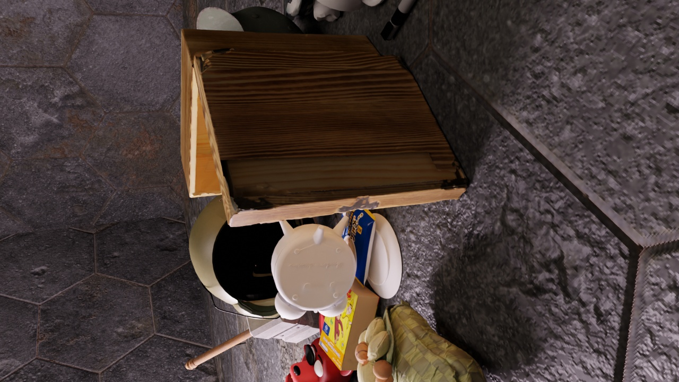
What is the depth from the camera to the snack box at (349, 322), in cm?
81.2
